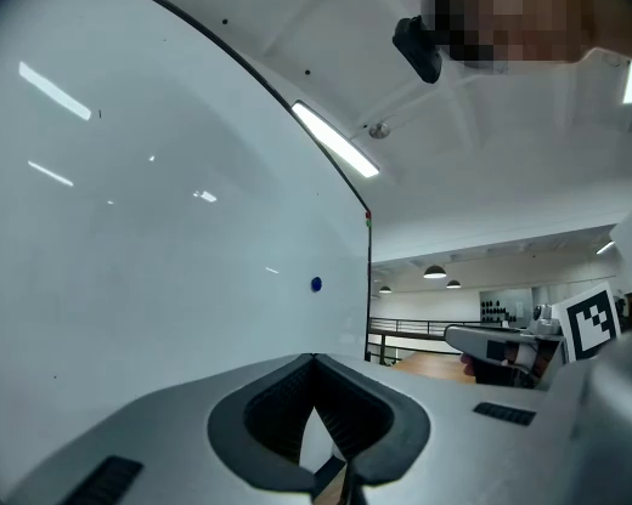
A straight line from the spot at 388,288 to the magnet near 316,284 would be 7.1 metres long.
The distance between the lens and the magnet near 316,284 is 0.4 metres.
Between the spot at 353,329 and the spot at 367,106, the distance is 2.6 metres.
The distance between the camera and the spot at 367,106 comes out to 2.0 metres.
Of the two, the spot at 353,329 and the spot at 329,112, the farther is the spot at 329,112.
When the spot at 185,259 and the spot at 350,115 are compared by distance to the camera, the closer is the spot at 185,259.
